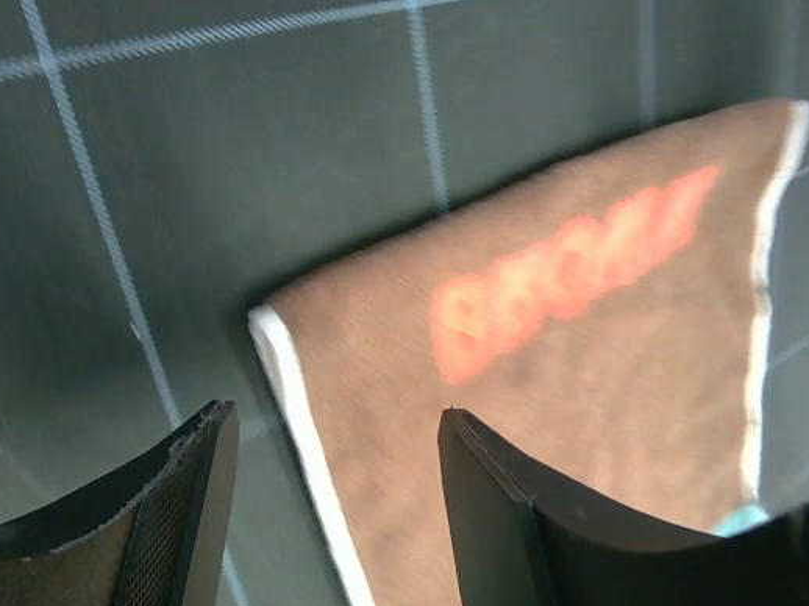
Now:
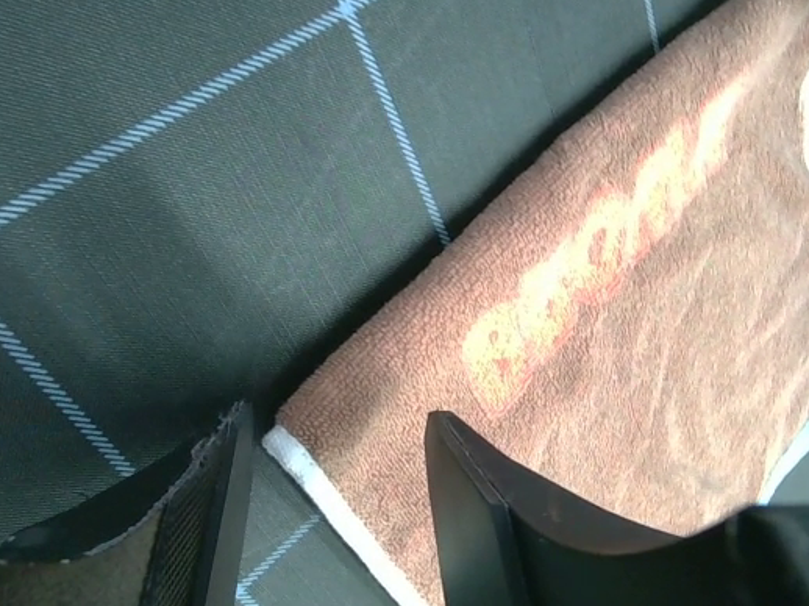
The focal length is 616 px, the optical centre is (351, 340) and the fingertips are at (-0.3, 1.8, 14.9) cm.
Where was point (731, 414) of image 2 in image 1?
[658, 480]
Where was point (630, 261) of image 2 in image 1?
[594, 294]
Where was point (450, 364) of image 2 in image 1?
[423, 315]
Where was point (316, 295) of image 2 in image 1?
[325, 217]
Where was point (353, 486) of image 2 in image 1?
[318, 393]
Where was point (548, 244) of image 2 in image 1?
[527, 242]
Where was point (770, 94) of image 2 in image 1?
[733, 200]
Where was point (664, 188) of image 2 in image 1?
[634, 241]
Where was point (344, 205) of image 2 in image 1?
[369, 153]
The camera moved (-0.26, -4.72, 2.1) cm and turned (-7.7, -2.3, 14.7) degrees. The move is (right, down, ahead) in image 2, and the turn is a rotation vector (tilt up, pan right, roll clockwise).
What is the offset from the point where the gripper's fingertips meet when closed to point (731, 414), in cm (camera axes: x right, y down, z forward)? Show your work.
Same point in image 1: (658, 480)
Lens distortion: small
With the camera's turn undone = (658, 480) rotated by (7.7, 2.3, -14.7) degrees = (701, 312)
Parallax in y = 312 - 414 = -102 px
Pixels from centre = 312 - 340 = -28 px
Depth = (focal length * move down - pixels from centre * move ahead) / parallax = (616 * (-4.72) - (-28) * 2.1) / (-102) = (-2907.52 - (-58.8)) / (-102) = -2848.72 / (-102) = 27.9 cm
Right of the camera ~ 17.5 cm
Down from the camera ~ 3.4 cm
From the fingertips = (right, down, depth) - fingertips = (17.5, 3.4, 27.9) - (-0.3, 1.8, 14.9) = (17.8, 1.6, 13.0) cm
Between the fingers? no
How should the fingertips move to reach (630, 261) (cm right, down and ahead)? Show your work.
Same point in image 1: (594, 294)
Lens distortion: small
With the camera's turn undone = (594, 294) rotated by (7.7, 2.3, -14.7) degrees = (598, 142)
Parallax in y = 142 - 261 = -119 px
Pixels from centre = 142 - 340 = -198 px
Depth = (focal length * move down - pixels from centre * move ahead) / parallax = (616 * (-4.72) - (-198) * 2.1) / (-119) = (-2907.52 - (-415.8)) / (-119) = -2491.72 / (-119) = 20.9 cm
Right of the camera = (x - centre x) * depth / focal length = (630 - 351) * 20.9 / 616 = 9.5 cm
Down from the camera = (y - centre y) * depth / focal length = (261 - 340) * 20.9 / 616 = -2.7 cm
From the fingertips = (right, down, depth) - fingertips = (9.5, -2.7, 20.9) - (-0.3, 1.8, 14.9) = (9.8, -4.5, 6.0) cm
Between the fingers? no
